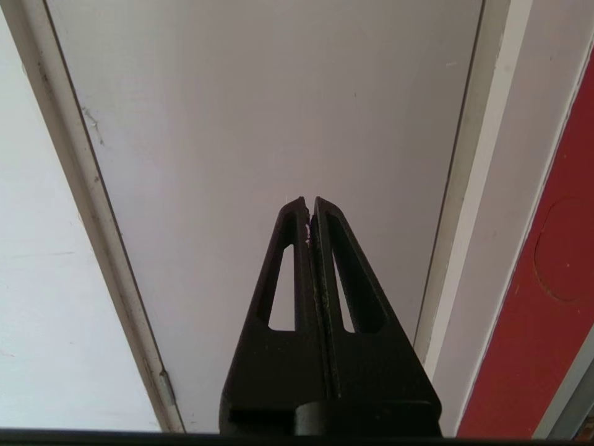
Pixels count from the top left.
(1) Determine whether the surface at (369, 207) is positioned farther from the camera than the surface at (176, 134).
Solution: Yep
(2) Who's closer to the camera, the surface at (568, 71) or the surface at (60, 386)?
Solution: The surface at (568, 71)
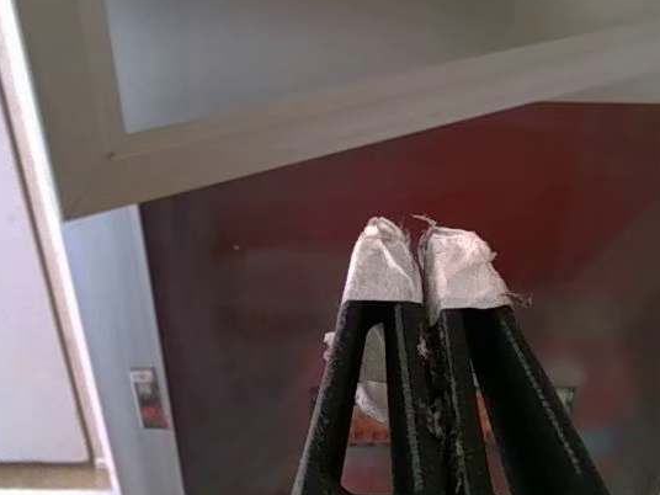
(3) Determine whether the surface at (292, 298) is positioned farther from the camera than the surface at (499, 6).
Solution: Yep
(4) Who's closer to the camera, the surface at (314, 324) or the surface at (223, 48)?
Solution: The surface at (223, 48)
